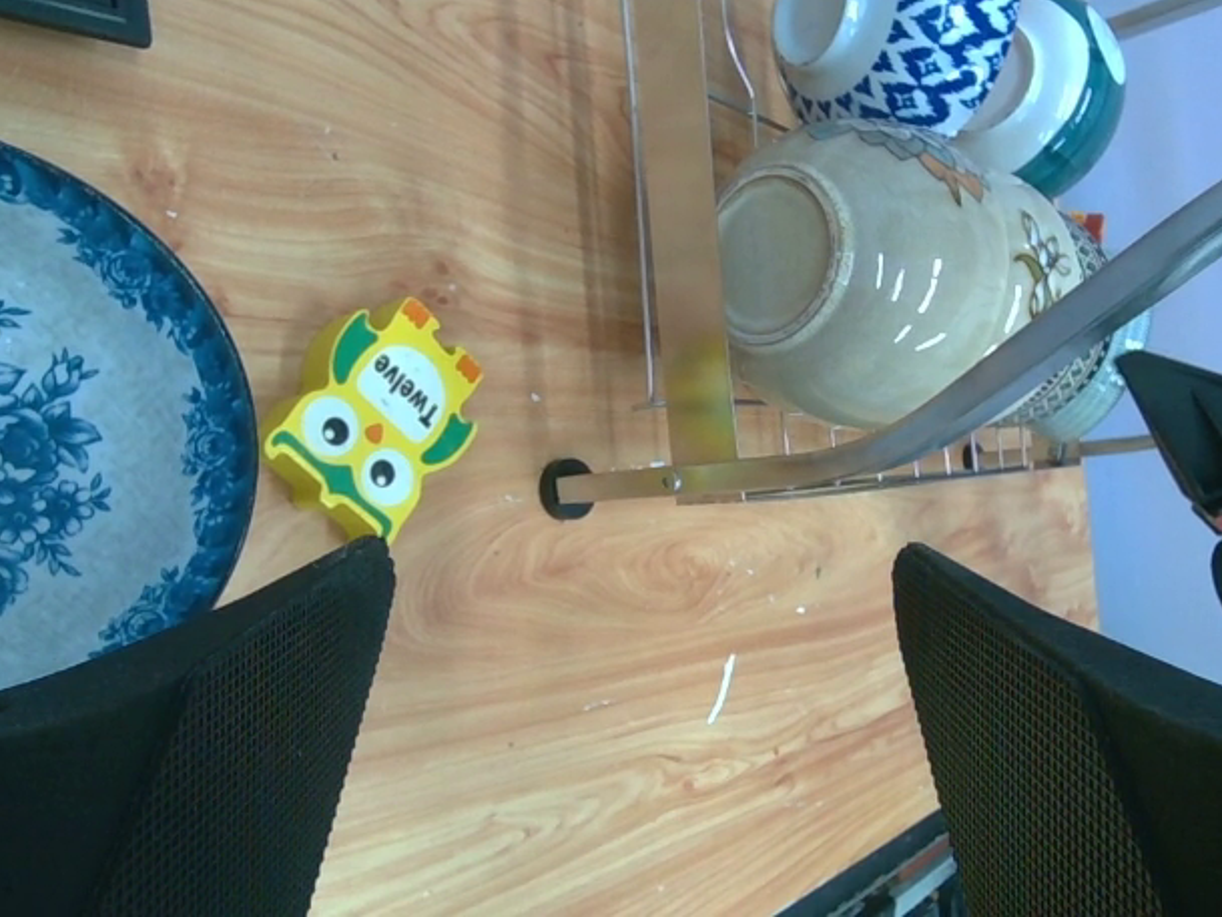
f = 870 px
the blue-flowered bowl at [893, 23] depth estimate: 0.332 m
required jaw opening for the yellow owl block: 0.065 m
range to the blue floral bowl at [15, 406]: 0.194 m
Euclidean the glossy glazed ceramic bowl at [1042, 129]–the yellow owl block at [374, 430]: 0.350 m
